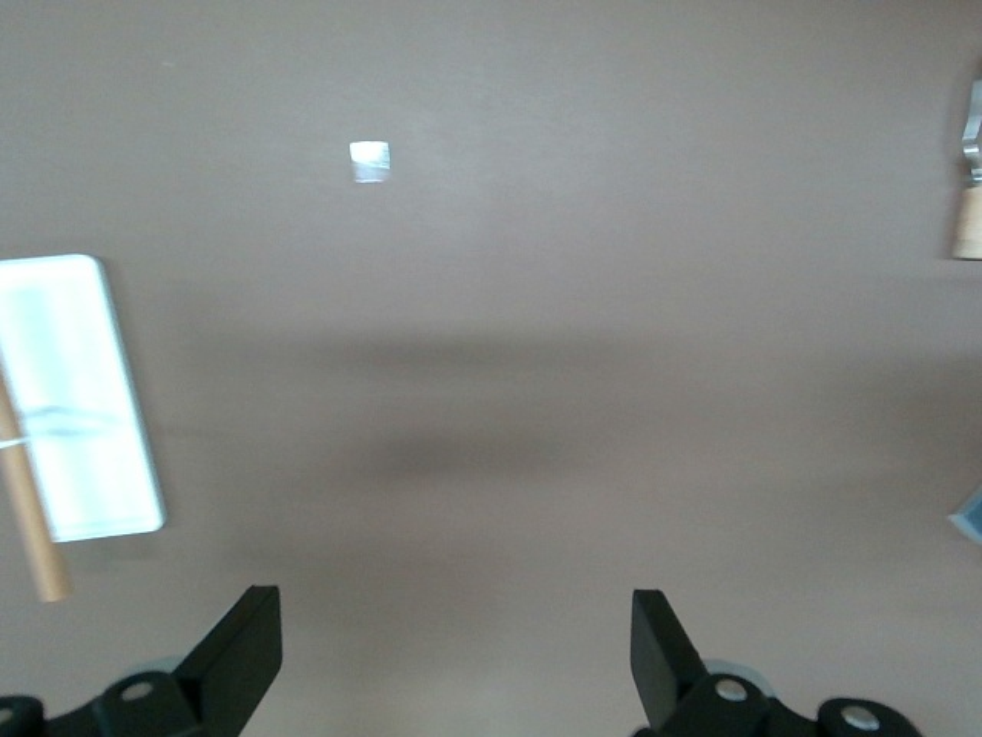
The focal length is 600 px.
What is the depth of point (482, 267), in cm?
49.8
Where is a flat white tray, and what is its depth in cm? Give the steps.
Position in the image: (74, 398)
Edge pixels: (37, 258), (107, 536)
Span in pixels = sqrt((107 - 37)**2 + (536 - 258)**2) = 287 px
Real span ~ 24.1 cm
Depth = focal length * real span / span in pixels = 600 * 24.1 / 287 = 50.4 cm
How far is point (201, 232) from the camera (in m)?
0.47
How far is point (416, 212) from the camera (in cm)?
48.2
